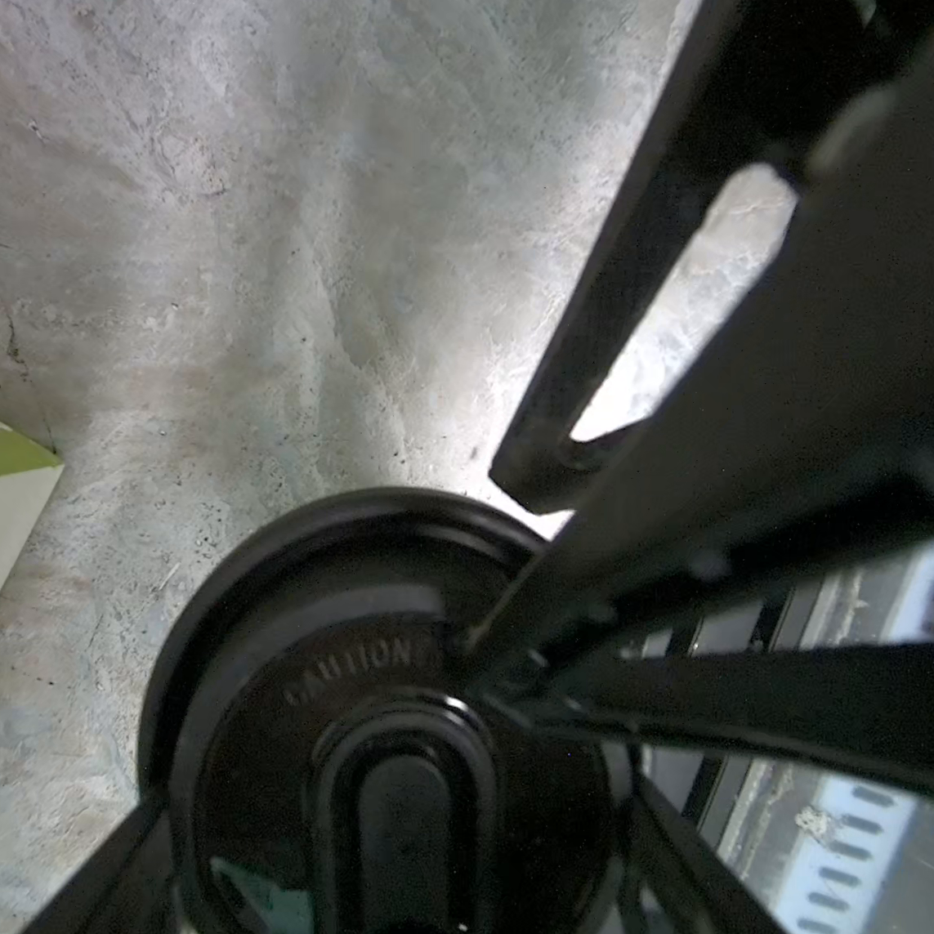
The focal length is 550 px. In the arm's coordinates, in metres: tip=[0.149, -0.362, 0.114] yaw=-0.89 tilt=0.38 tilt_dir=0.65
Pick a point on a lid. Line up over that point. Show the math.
Lid: pixel (341, 636)
Where the gripper would land: (388, 797)
Error right in the picture ≈ -0.007 m
Error up in the picture ≈ 0.030 m
Picture right, in the arm's axes = (cos(yaw), sin(yaw)) = (cos(-0.89), sin(-0.89)) = (0.629, -0.777)
Picture up, in the arm's axes = (-sin(yaw), cos(yaw)) = (0.777, 0.629)
Move = error right × picture right + error up × picture up = -0.007 × (0.629, -0.777) + 0.030 × (0.777, 0.629) = (0.019, 0.024) m
Goal = tip + move = (0.149, -0.362) + (0.019, 0.024) = (0.168, -0.338) m
Distance to move = √(0.019² + 0.024²) = 0.031 m
Already lined up (within 0.02 m)? 0.031 ≥ 0.02, so no
